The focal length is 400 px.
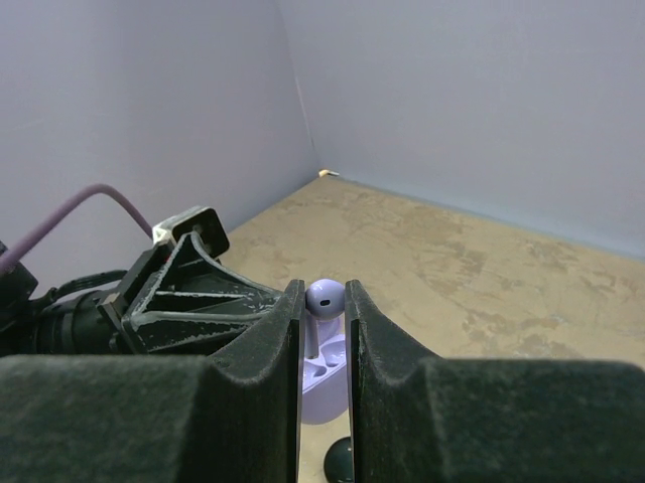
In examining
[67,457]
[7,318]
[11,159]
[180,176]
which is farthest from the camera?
[180,176]

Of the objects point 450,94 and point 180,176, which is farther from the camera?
point 180,176

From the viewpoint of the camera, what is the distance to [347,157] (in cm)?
84.3

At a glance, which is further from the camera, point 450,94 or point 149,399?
point 450,94

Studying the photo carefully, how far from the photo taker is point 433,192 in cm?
71.5

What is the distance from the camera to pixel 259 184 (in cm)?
83.9

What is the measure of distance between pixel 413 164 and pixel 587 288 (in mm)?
357

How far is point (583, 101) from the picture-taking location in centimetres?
46.7

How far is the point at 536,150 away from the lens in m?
0.542

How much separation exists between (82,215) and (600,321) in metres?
0.732

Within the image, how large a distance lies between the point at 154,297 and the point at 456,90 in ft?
1.755

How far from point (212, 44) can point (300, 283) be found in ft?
2.253

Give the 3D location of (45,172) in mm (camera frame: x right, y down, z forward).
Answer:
(-419, -110, 578)

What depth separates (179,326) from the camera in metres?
0.192

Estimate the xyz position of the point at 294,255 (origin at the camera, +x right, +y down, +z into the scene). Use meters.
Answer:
(-0.057, 0.014, 0.661)

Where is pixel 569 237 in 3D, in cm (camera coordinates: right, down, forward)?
(34.5, -1.3, 56.2)

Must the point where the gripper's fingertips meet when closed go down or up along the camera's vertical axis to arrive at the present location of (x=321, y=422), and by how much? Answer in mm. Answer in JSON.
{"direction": "down", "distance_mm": 67}

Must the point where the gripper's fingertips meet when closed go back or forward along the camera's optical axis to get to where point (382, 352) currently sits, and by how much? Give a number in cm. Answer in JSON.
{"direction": "back", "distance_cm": 6.9}

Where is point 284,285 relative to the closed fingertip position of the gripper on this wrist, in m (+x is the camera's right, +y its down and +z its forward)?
(-0.066, 0.042, 0.450)

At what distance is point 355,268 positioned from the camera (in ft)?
1.961

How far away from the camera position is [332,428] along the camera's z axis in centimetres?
39.7

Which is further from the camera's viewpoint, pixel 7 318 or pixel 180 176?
pixel 180 176

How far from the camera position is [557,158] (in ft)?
1.721

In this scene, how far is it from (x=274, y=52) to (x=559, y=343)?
27.46 inches

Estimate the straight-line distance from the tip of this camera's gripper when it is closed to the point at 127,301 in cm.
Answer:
12.2

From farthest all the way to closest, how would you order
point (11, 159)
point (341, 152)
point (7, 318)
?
point (341, 152) > point (11, 159) > point (7, 318)

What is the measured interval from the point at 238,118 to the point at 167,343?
64.8cm
